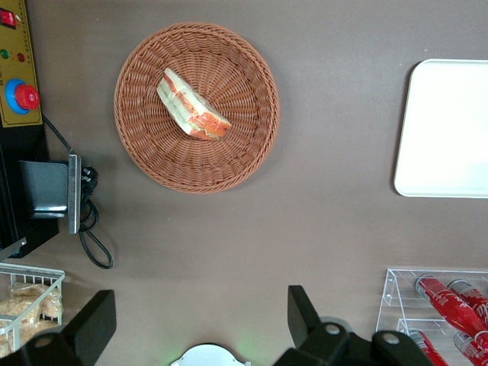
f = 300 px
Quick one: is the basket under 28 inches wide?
Yes
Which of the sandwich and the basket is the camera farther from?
basket
